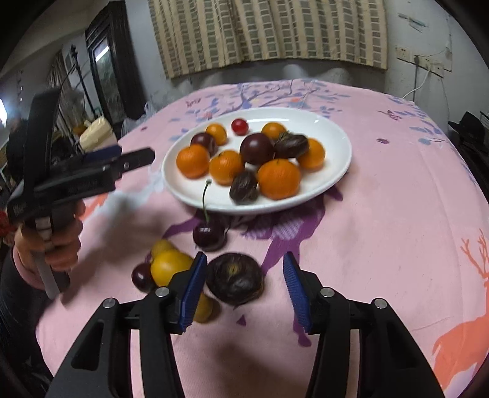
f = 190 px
What width must the gripper clear to close on the wrinkled dark passion fruit located at [235, 278]? Tell me briefly. -> My estimate is 1.6 inches.
